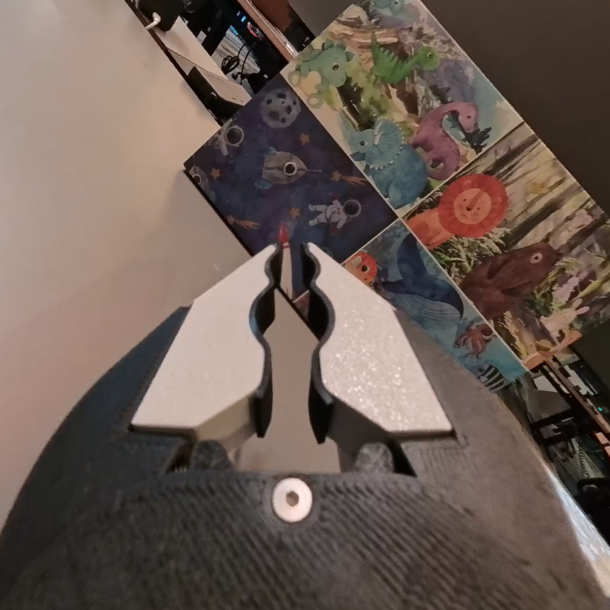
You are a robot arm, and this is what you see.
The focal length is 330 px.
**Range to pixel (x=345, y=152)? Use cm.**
about 24.8 cm

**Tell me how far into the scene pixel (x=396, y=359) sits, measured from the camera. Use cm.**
about 8.1 cm

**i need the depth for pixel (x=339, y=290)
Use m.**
about 0.103 m

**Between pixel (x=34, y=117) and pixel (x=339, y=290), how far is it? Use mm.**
about 214 mm

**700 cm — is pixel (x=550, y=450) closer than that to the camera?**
yes

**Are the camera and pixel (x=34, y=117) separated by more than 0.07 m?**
yes

